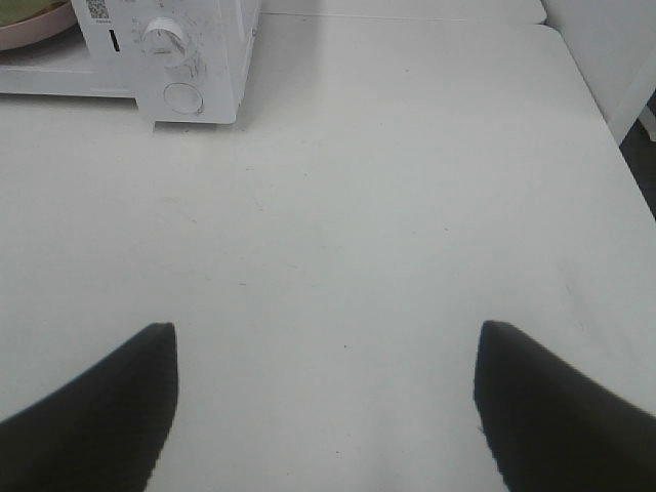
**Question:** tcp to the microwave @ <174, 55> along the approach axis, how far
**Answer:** 36.0 centimeters

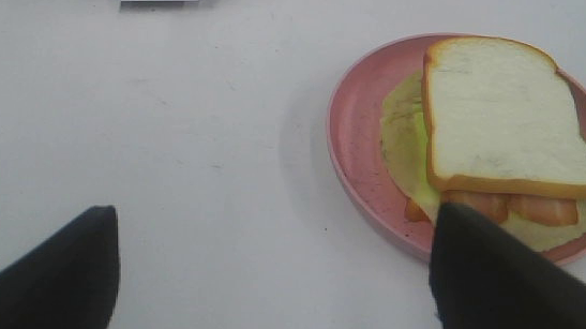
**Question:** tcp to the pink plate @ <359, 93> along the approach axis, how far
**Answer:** 32.0 centimeters

